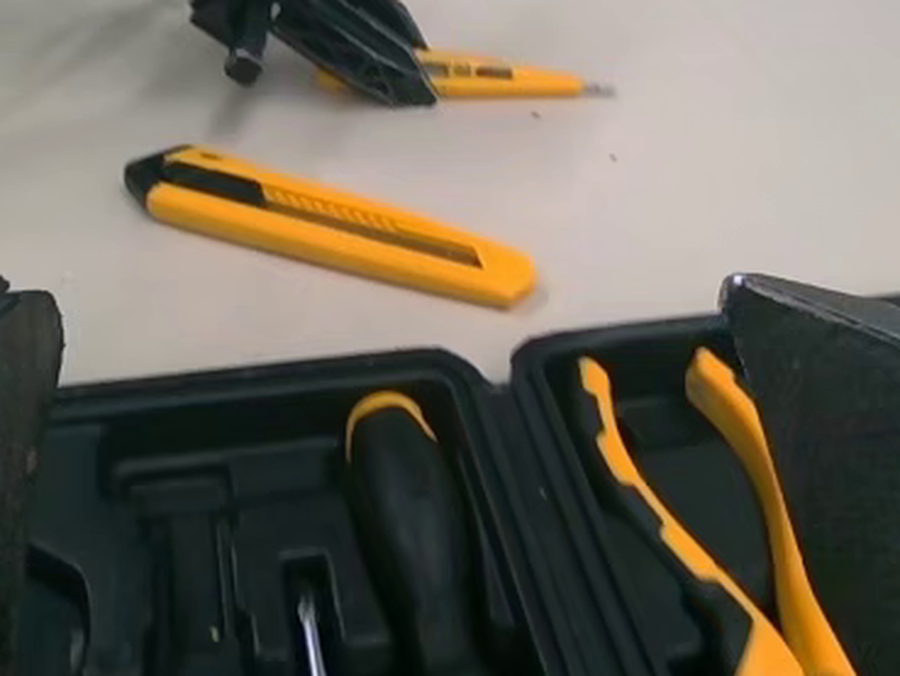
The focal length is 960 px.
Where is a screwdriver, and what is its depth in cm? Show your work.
Pixel: (408, 506)
Endpoints: (385, 608), (470, 584)
Size in pixels = √((470 - 385)² + (608 - 584)²) = 88 px
Physical size ≈ 1.9 cm
Depth = focal length × physical size / size in pixels = 960 × 1.9 / 88 = 20.7 cm
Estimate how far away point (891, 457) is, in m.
0.072
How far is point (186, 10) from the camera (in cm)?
41.5
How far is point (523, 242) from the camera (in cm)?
30.8
